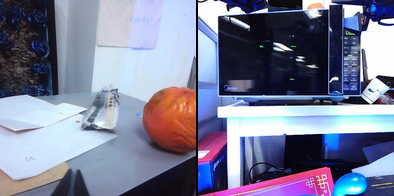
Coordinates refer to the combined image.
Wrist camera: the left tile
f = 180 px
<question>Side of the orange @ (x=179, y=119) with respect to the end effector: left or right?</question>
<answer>right</answer>
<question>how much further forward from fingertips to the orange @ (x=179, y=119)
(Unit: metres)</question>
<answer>0.091 metres</answer>
